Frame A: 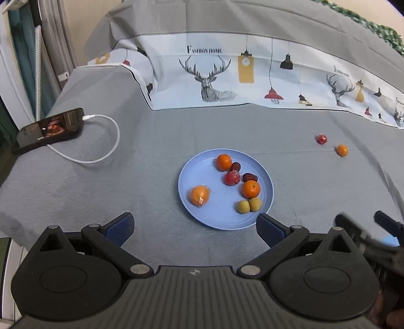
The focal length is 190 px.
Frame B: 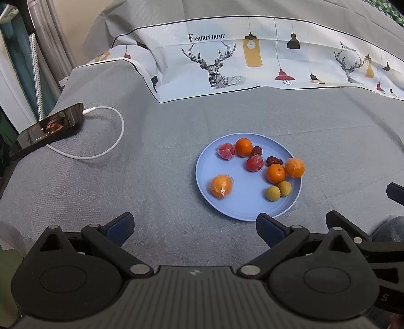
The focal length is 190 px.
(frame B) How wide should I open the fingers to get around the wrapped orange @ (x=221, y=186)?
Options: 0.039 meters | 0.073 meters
0.039 meters
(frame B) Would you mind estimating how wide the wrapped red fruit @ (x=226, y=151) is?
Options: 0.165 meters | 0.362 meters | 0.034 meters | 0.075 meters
0.034 meters
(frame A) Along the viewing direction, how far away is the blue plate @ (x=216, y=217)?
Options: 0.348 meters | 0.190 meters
0.348 meters
